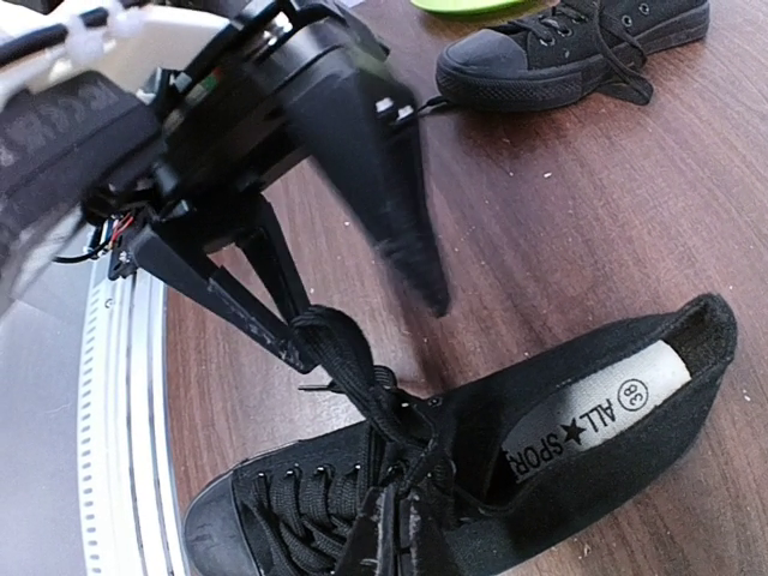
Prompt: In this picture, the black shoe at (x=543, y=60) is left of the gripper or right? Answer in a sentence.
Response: With respect to the fingers, the black shoe at (x=543, y=60) is located on the right.

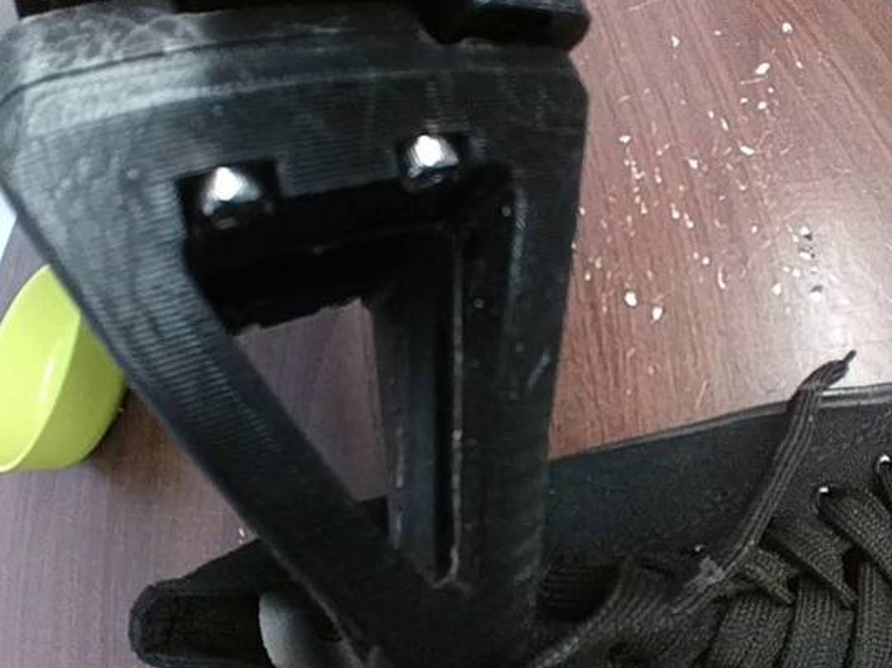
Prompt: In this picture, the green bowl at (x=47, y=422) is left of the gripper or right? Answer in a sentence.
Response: With respect to the fingers, the green bowl at (x=47, y=422) is located on the left.

